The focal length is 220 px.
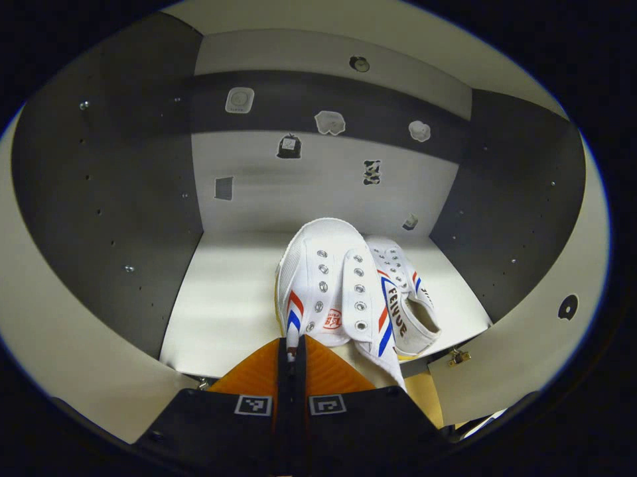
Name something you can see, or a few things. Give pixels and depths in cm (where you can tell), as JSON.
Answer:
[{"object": "placed shoe", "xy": [407, 297]}, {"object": "shoe cabinet", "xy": [144, 199], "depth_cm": 16.6}, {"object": "held shoe", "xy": [330, 284], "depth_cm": 17.5}, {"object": "white shelf", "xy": [223, 297], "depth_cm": 26.2}]

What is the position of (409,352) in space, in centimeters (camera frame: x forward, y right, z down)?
(20.3, 11.3, 15.1)

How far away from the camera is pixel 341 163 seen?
0.36m

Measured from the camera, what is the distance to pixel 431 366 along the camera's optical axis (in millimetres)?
394

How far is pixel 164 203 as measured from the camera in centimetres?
21.4

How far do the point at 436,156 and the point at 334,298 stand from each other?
41.0 centimetres

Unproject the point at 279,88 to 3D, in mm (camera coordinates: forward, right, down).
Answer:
(247, -51, -266)

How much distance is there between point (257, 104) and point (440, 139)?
1.192ft

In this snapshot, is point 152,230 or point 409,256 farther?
point 409,256

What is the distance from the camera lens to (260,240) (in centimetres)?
40.0

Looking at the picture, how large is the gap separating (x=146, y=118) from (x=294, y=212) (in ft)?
1.05

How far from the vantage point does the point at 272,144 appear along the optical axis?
31.2 centimetres

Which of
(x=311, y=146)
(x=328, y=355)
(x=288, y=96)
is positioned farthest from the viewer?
(x=311, y=146)

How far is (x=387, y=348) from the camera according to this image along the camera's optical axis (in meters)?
0.14

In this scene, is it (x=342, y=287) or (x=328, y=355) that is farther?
(x=342, y=287)

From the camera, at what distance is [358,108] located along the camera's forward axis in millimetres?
293

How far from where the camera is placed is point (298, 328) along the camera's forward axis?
5.49 inches

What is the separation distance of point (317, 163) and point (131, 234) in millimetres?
308
